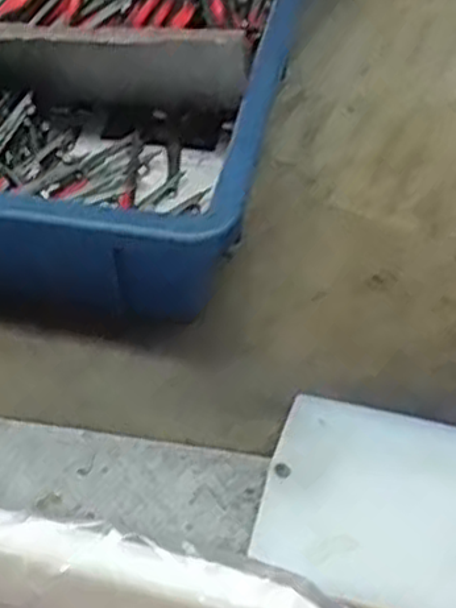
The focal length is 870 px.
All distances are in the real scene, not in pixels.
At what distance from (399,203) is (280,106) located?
108 millimetres

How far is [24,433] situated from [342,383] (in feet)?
0.492

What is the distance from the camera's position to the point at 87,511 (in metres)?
0.366

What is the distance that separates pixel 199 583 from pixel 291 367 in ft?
0.606

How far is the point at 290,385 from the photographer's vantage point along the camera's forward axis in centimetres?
41.4

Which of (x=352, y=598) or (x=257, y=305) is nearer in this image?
(x=352, y=598)

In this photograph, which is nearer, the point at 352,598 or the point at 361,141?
the point at 352,598

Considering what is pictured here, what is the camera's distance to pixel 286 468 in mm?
374

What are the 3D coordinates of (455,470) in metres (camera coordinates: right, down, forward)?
(0.094, 0.070, 0.373)

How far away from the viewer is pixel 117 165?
50.8cm

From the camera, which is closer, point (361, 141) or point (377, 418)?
point (377, 418)

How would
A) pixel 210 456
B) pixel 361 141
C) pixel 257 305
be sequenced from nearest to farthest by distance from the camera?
pixel 210 456 → pixel 257 305 → pixel 361 141

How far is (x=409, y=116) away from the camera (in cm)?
56.0

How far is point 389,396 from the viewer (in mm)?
414

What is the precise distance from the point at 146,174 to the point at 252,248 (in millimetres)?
81

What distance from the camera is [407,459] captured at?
377mm

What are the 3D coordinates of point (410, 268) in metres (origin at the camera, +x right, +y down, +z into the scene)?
(0.095, -0.018, 0.475)

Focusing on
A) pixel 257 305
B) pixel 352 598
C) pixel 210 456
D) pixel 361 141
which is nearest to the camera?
pixel 352 598

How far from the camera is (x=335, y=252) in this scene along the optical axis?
481 mm

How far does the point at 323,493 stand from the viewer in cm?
36.4

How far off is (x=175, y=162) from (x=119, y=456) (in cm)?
19.7

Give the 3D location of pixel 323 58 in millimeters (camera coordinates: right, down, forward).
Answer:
(61, -159, 596)

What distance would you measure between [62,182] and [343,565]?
25.3cm
